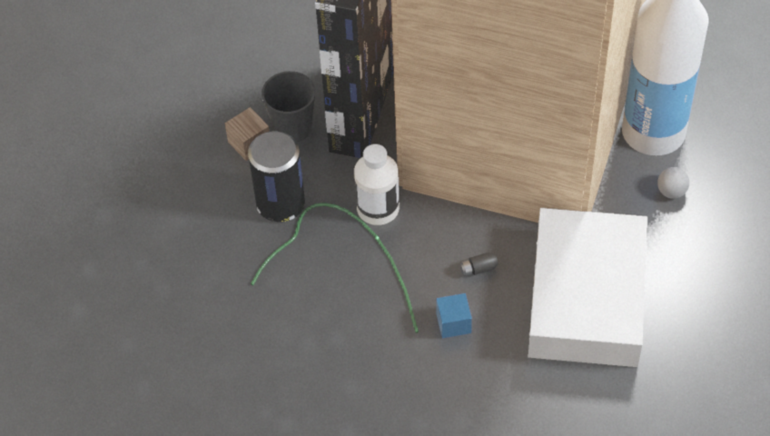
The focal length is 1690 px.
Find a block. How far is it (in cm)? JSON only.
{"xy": [244, 131], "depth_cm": 229.0}
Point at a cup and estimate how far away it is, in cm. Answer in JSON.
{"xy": [290, 103], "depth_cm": 233.9}
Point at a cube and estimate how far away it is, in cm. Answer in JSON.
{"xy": [453, 315], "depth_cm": 212.4}
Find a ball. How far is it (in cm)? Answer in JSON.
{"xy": [673, 183], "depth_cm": 222.9}
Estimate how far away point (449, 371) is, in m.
2.122
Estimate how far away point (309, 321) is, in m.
2.169
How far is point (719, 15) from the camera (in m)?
2.438
